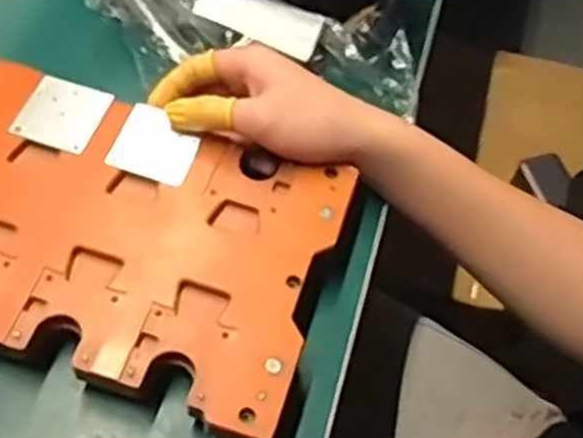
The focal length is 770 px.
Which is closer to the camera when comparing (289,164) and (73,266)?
(73,266)

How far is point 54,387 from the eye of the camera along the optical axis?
0.403 meters

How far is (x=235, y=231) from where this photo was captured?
42.4cm

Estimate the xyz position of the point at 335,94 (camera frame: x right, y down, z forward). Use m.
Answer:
(0.025, -0.072, 0.446)

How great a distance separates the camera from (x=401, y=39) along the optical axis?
542mm

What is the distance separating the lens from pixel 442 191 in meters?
0.451

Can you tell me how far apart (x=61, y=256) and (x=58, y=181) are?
0.047m

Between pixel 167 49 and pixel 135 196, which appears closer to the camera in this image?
pixel 135 196

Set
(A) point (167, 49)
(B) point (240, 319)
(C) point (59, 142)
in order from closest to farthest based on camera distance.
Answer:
(B) point (240, 319)
(C) point (59, 142)
(A) point (167, 49)

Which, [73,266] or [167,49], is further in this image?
[167,49]

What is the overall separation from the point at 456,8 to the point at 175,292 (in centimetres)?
140.2

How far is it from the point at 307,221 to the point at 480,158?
26.09 inches

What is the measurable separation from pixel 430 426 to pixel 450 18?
124.2cm

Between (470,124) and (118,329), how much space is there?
86.9 cm

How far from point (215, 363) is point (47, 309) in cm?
9.0

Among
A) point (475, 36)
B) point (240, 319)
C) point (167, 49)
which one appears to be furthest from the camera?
point (475, 36)

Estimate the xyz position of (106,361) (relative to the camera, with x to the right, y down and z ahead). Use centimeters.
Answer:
(-9.0, 6.9, 37.8)

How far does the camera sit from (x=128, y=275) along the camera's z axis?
40.5 cm

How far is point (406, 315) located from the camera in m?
0.690

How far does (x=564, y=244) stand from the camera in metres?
0.450

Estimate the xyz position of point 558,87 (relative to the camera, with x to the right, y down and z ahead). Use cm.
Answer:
(35.4, -17.4, 100.9)

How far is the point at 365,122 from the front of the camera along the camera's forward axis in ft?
1.455

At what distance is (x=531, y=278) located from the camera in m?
0.452
